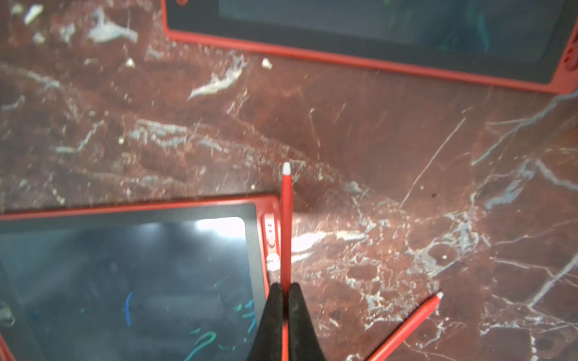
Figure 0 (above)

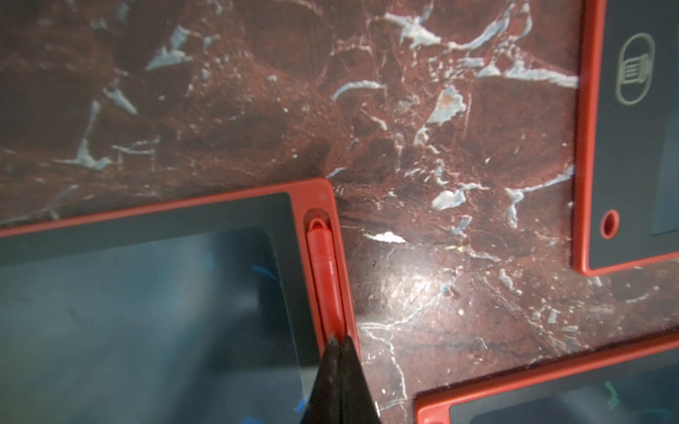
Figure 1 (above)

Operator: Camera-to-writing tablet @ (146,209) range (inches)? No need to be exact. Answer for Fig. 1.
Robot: 3
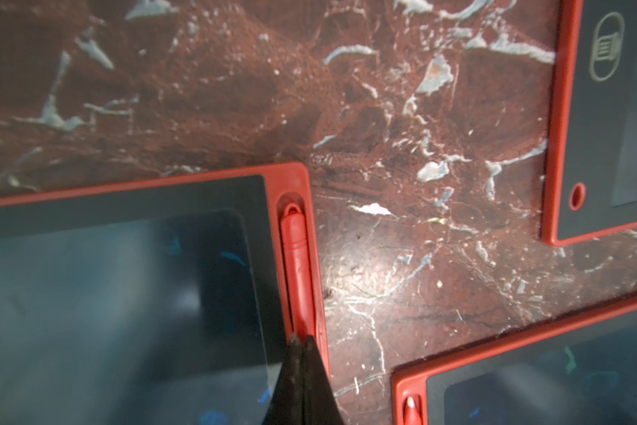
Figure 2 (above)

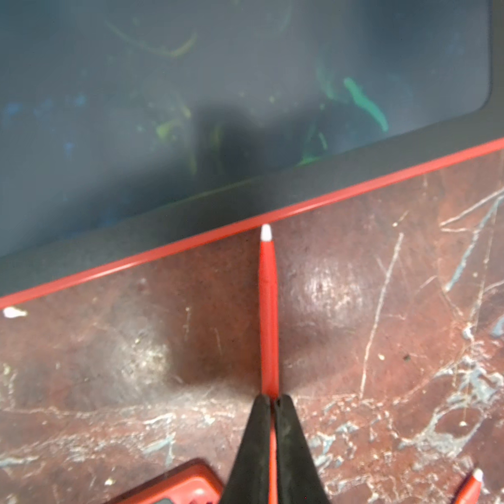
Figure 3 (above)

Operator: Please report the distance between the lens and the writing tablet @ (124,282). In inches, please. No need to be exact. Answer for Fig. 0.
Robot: 6
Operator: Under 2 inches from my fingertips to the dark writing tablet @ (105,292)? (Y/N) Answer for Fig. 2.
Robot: N
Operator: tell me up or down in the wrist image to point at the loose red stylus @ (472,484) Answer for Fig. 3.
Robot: down
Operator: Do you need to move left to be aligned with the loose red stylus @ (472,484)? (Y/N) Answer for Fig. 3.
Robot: N
